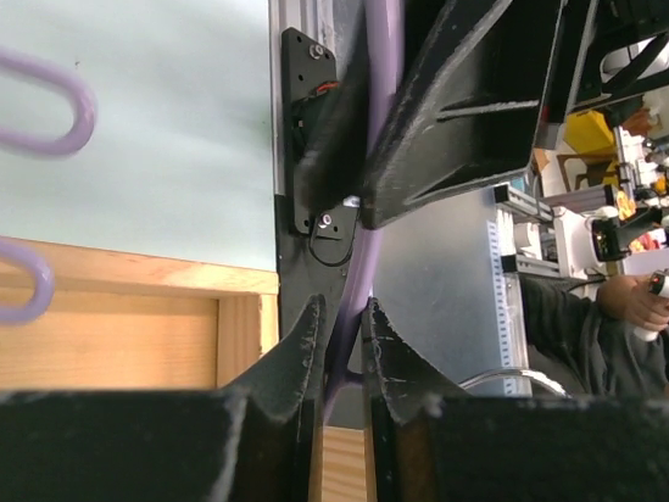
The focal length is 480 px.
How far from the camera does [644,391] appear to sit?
1.004 m

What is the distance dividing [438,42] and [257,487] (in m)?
0.119

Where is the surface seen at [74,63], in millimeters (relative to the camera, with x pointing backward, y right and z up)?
(-302, -163, 117)

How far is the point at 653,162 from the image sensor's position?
2.464 m

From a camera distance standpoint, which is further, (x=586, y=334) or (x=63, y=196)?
(x=586, y=334)

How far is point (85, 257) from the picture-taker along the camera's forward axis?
239 millimetres

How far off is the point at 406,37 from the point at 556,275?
96.7cm

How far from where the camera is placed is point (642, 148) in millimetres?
2498

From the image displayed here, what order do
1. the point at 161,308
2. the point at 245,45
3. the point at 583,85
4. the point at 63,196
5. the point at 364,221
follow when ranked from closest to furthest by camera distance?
1. the point at 364,221
2. the point at 583,85
3. the point at 63,196
4. the point at 161,308
5. the point at 245,45

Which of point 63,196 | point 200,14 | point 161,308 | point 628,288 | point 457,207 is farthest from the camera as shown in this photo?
point 628,288

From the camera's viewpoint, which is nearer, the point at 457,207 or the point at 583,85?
the point at 583,85

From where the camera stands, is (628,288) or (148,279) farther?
(628,288)

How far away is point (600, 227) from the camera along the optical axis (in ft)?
3.284

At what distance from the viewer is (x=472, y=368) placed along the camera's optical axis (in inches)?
26.14

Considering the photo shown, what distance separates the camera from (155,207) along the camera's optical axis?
0.330 metres

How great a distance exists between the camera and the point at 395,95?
13.5 cm

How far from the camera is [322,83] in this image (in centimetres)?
47.5

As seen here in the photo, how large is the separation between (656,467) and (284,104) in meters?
0.443

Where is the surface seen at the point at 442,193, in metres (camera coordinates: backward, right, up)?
(-0.145, 0.033, 0.018)

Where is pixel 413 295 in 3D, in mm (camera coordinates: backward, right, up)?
(-569, 95, -53)

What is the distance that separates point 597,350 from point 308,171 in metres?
1.125

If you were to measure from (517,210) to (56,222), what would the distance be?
0.778m

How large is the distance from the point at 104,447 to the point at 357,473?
8.65 inches
